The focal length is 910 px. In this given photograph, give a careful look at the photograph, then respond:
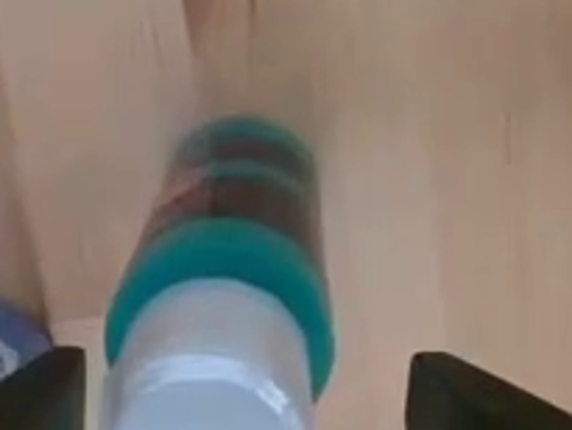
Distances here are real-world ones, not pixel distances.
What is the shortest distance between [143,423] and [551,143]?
124mm

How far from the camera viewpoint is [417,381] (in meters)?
0.108

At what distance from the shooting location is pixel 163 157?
198mm

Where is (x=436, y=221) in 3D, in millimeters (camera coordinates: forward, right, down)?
(203, 32, 2)

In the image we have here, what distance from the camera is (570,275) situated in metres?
0.206

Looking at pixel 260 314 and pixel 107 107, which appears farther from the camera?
pixel 107 107

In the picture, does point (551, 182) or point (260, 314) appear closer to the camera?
point (260, 314)

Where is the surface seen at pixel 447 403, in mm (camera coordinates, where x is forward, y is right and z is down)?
(96, 16, 20)

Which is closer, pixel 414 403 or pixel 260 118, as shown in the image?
pixel 414 403

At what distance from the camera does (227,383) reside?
0.331ft

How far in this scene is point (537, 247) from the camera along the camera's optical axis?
204mm

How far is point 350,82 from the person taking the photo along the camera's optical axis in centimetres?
19.3

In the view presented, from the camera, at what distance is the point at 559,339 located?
21.2 centimetres

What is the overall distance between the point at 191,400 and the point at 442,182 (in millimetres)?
111

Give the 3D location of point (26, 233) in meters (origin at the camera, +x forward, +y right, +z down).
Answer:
(0.205, -0.061, 0.004)

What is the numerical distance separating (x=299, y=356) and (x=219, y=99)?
3.63 inches

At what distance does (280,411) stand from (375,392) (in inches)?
4.65

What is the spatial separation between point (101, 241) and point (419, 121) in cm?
7.5

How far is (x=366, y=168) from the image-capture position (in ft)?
0.653

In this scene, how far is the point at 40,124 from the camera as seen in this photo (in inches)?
7.73

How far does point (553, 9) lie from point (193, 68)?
0.240 ft
